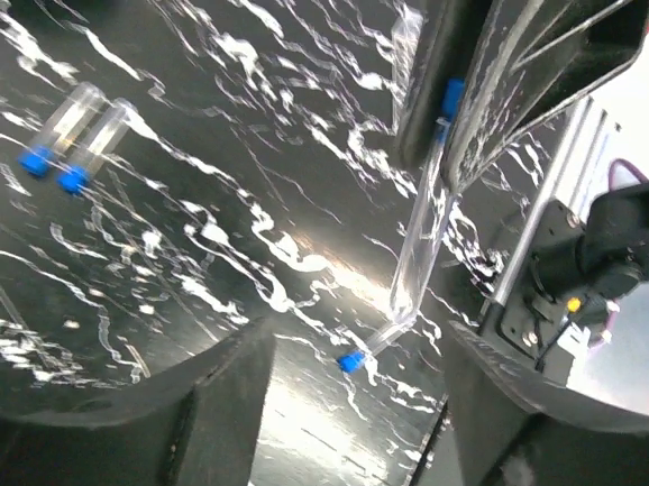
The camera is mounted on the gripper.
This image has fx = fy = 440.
Is the gripper's right side, from the camera's view, the side facing the blue-capped test tube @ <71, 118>? No
Suppose the planner flips the frame vertically. Which side, left or right, holds the blue-capped test tube? Left
Should the camera pan right to bring the blue cap @ <36, 159> to the centre of the shot? No
Gripper shoves the blue cap @ <36, 159> sideways, camera view: which way does it go, right or left? Left
